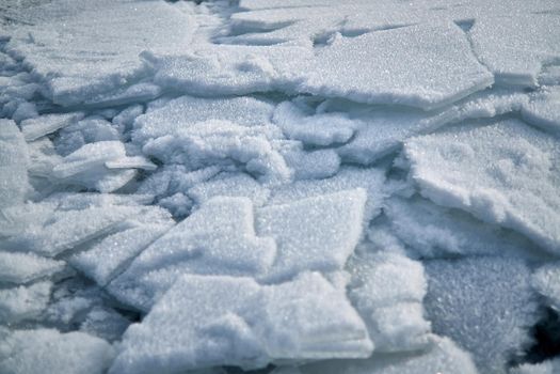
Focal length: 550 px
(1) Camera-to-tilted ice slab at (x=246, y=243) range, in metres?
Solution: ~1.07 m
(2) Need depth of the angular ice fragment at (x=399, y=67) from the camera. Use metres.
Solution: ~1.43 m
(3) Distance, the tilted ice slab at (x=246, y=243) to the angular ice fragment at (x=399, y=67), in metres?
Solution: ~0.67 m
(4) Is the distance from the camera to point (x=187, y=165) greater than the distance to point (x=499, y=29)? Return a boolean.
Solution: false
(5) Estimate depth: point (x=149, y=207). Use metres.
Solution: ~1.25 m
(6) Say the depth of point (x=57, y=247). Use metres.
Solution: ~1.14 m
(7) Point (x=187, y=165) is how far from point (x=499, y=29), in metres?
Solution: ~0.98 m
